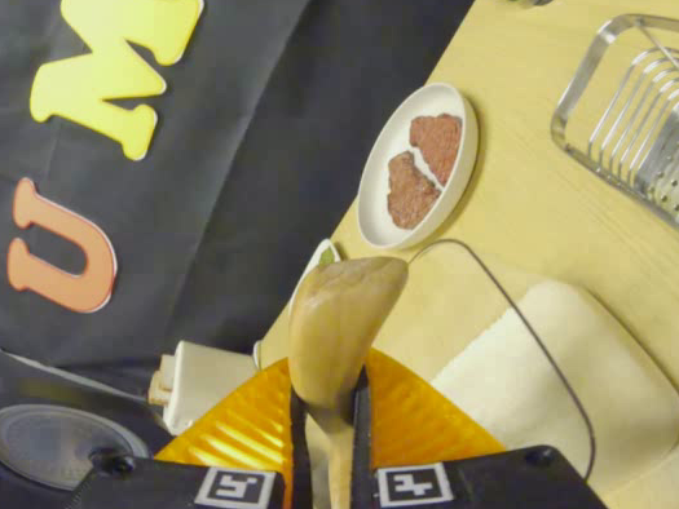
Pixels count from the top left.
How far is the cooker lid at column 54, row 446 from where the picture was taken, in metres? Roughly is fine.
~0.31m
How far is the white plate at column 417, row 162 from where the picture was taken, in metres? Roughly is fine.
~0.47m
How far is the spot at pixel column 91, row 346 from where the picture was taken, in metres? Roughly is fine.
~0.87m
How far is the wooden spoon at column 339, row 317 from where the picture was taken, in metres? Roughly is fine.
~0.10m
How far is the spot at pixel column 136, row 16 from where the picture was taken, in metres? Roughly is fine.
~0.53m
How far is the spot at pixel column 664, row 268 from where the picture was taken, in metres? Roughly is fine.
~0.20m
